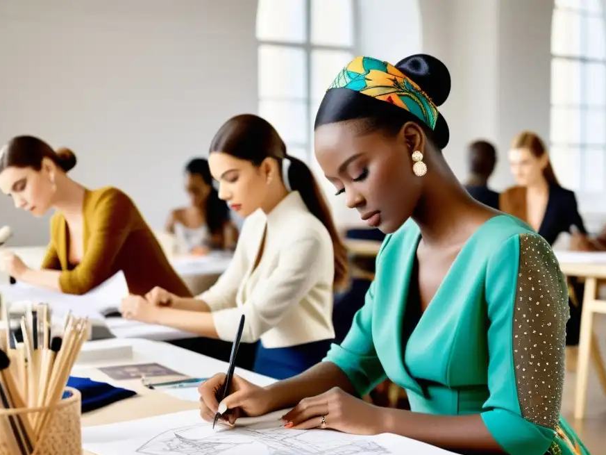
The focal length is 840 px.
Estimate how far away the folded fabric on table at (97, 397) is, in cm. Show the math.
Endpoints: (68, 377), (136, 394)
Real span ≈ 11.6 cm
Span in pixels = sqrt((136 - 68)^2 + (394 - 377)^2) = 70 px
Distance = focal length * real span / span in pixels = 840 * 11.6 / 70 = 139.2 cm
